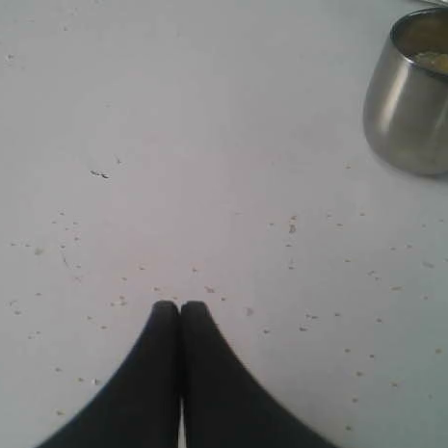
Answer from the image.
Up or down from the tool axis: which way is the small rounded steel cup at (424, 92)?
up
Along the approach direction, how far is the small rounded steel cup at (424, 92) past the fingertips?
5.8 inches
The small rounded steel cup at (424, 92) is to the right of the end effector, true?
yes
